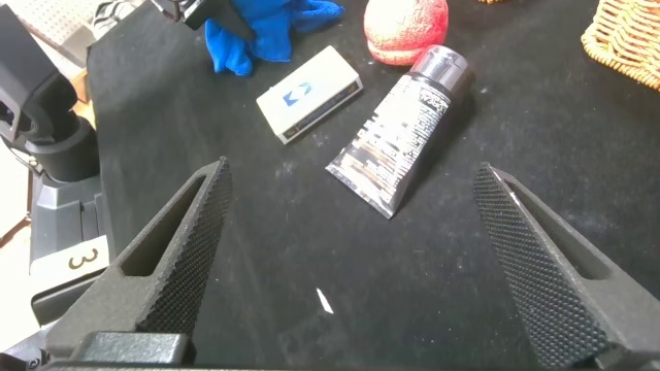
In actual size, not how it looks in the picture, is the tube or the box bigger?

the tube

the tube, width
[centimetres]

about 5.5 centimetres

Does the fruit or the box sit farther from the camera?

the box

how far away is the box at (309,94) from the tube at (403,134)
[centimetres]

about 11.8 centimetres

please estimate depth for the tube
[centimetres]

about 25.3 centimetres

